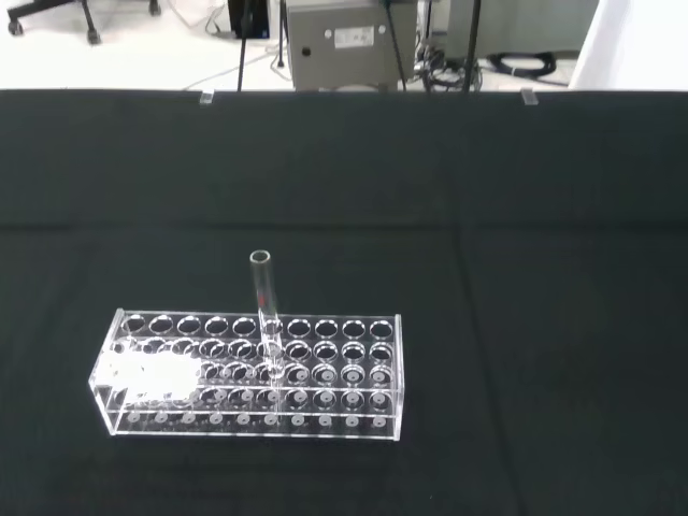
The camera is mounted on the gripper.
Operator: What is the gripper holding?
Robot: No gripper is visible, and nothing is seen being held.
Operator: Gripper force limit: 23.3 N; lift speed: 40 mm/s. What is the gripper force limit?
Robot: The gripper force limit is 23.3 N.
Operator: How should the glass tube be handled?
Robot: Gently, with a light grip.
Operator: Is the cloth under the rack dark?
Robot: Yes, the cloth under the rack is dark.
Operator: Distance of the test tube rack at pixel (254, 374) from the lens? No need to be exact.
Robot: approx. 581 millimeters
